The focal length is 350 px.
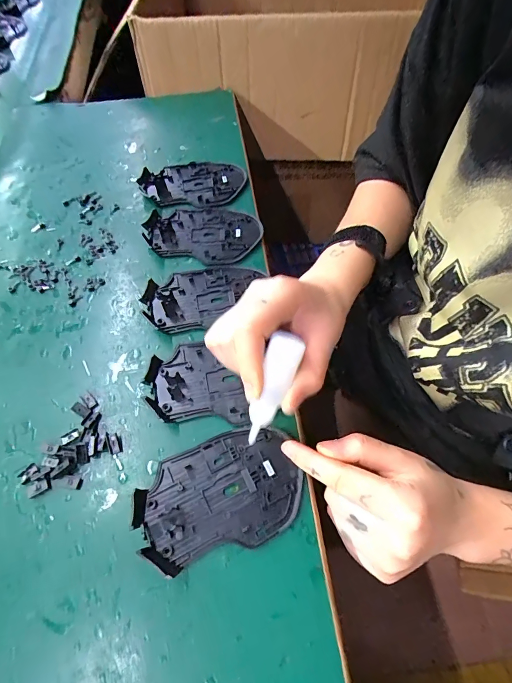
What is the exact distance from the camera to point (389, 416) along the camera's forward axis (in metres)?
0.368

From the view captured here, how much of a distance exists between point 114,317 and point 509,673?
1.101 metres

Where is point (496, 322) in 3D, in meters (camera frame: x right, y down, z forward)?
(0.170, -0.014, 0.247)

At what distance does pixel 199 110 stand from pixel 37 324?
1.178ft

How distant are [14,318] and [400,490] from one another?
0.340 m

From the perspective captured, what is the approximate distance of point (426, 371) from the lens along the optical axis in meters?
0.279

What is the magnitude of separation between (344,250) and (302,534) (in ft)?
0.761

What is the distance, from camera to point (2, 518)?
0.778 ft

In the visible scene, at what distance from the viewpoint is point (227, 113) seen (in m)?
0.481

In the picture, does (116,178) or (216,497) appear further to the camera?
(116,178)

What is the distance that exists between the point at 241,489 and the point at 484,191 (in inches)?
10.04

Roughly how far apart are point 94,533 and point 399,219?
0.377 metres

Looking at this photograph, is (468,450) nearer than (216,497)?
No

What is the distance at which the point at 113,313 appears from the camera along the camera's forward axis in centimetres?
31.5

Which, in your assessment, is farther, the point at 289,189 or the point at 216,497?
the point at 289,189

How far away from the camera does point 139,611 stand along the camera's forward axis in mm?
210

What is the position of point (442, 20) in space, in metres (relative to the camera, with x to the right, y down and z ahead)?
(0.122, -0.210, 0.228)

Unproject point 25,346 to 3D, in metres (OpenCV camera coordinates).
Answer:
(-0.198, 0.005, 0.301)

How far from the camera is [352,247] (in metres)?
0.316

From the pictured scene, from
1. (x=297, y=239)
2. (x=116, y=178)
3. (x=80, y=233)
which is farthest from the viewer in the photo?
(x=297, y=239)

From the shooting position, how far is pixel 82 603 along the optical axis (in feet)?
0.693

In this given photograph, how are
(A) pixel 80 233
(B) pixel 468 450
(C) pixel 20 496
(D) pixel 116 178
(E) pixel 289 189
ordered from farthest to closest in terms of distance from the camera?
1. (E) pixel 289 189
2. (D) pixel 116 178
3. (A) pixel 80 233
4. (B) pixel 468 450
5. (C) pixel 20 496

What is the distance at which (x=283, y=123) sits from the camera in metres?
0.539
